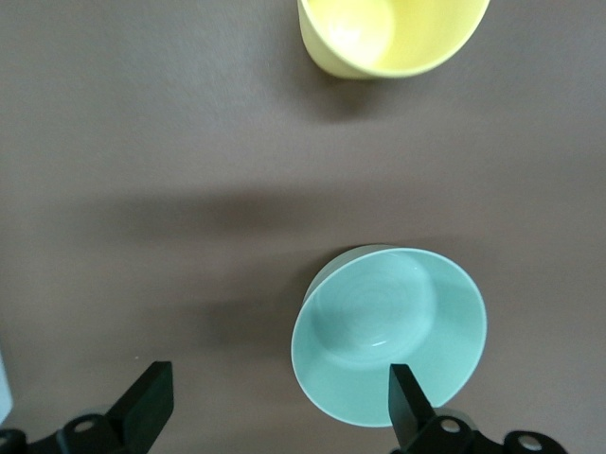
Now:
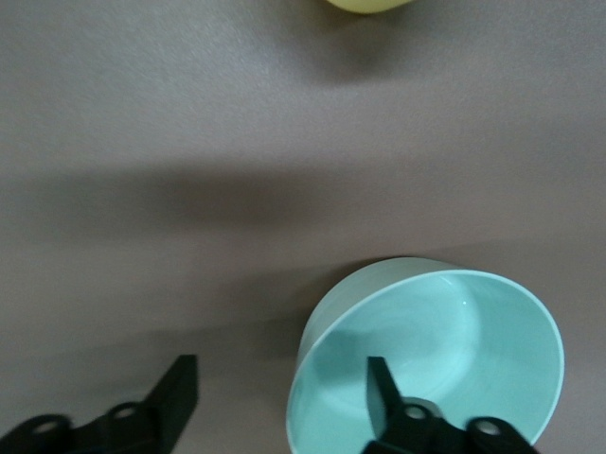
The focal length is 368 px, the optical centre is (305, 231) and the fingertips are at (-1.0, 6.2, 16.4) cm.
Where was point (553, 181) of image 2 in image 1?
[489, 192]
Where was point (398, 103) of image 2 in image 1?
[373, 136]
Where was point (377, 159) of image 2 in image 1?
[359, 174]
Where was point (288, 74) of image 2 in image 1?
[298, 116]
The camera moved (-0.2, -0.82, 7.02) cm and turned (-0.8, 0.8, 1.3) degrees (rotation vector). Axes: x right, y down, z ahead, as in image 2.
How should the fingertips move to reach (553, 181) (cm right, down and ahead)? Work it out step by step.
Same point in image 1: (489, 192)
Lens distortion: small
With the camera's turn undone = (489, 192) rotated by (0.8, -0.8, -1.3) degrees = (482, 183)
Disparity in x = 482 - 553 = -71 px
Pixels from centre = 482 - 305 = 177 px
Depth = (focal length * move right - pixels from centre * move ahead) / disparity = (368 * (-0.2) - 177 * 7.02) / (-71) = (-73.6 - 1242.54) / (-71) = -1316.14 / (-71) = 18.5 cm
Right of the camera = (x - centre x) * depth / focal length = (553 - 305) * 18.5 / 368 = 12.5 cm
Down from the camera = (y - centre y) * depth / focal length = (181 - 231) * 18.5 / 368 = -2.5 cm
From the fingertips = (right, down, depth) - fingertips = (12.5, -2.5, 18.5) - (-1.0, 6.2, 16.4) = (13.5, -8.7, 2.1) cm
Between the fingers? no
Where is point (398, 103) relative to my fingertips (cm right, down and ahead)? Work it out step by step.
Same point in image 1: (373, 136)
Lens distortion: small
With the camera's turn undone = (373, 136) rotated by (0.8, -0.8, -1.3) degrees = (366, 129)
Disparity in x = 366 - 398 = -32 px
Pixels from centre = 366 - 305 = 61 px
Depth = (focal length * move right - pixels from centre * move ahead) / disparity = (368 * (-0.2) - 61 * 7.02) / (-32) = (-73.6 - 428.22) / (-32) = -501.82 / (-32) = 15.7 cm
Right of the camera = (x - centre x) * depth / focal length = (398 - 305) * 15.7 / 368 = 4.0 cm
Down from the camera = (y - centre y) * depth / focal length = (103 - 231) * 15.7 / 368 = -5.5 cm
From the fingertips = (right, down, depth) - fingertips = (4.0, -5.5, 15.7) - (-1.0, 6.2, 16.4) = (5.0, -11.7, -0.7) cm
Between the fingers? no
